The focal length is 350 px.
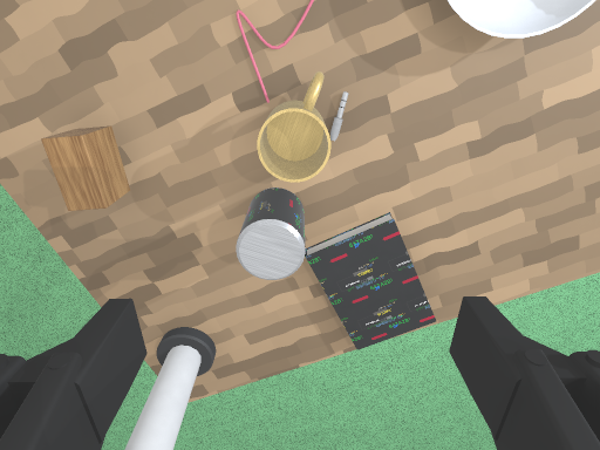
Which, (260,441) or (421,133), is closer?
(421,133)

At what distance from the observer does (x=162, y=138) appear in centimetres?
43.1

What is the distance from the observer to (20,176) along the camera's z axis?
17.76 inches

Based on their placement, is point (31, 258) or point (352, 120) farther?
point (31, 258)

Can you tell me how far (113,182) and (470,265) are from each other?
489 millimetres

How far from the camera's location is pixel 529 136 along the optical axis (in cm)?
43.0

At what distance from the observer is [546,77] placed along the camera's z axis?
403 mm

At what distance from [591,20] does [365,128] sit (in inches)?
10.28

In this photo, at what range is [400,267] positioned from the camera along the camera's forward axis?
48.2 centimetres

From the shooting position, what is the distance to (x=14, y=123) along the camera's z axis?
0.424m

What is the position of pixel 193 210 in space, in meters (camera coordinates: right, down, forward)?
(-0.142, -0.020, 0.471)

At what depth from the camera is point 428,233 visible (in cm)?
48.5

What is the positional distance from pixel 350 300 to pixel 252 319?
15.8 cm

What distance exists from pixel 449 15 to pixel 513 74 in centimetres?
10.2

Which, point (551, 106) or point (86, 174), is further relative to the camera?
point (551, 106)

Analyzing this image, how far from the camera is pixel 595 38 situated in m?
0.386

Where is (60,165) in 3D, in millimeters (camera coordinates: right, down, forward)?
(-259, -64, 380)
